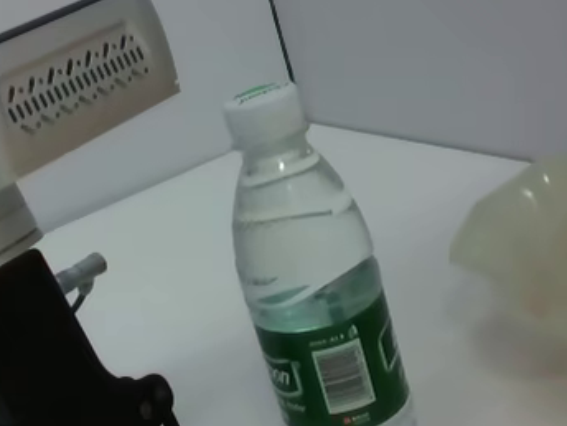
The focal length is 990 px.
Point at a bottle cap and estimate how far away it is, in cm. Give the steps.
Pixel: (264, 114)
Edge pixels: (227, 126), (300, 104)
Size in the image = sqrt((300 - 227)**2 + (126 - 104)**2) = 76 px
Physical size ~ 3.1 cm
Distance = focal length * physical size / size in the image = 990 * 3.1 / 76 = 40.4 cm
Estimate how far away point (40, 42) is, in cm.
31.9
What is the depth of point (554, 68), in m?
0.677
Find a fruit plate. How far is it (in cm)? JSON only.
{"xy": [528, 238], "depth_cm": 54.3}
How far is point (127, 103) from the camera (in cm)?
34.3
